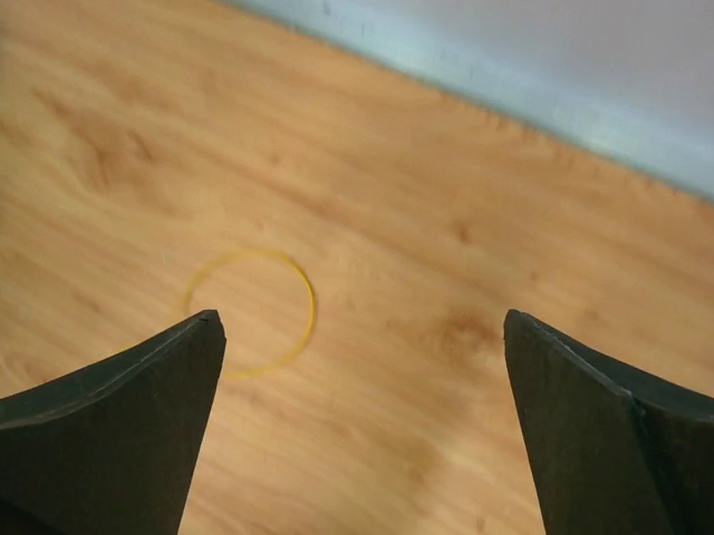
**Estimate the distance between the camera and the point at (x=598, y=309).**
approximately 32.0 cm

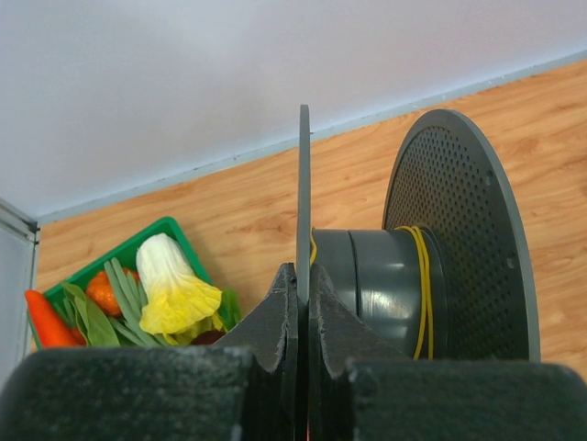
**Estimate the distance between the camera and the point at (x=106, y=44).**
approximately 52.6 cm

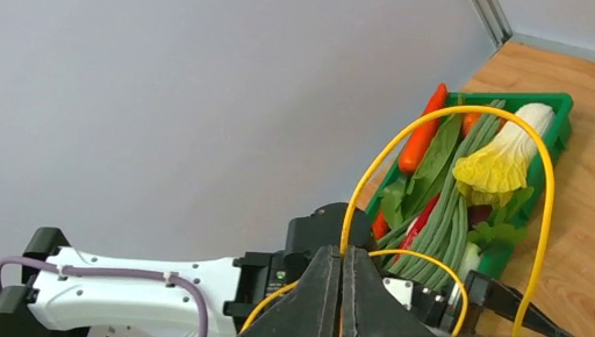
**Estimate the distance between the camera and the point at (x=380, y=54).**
approximately 90.8 cm

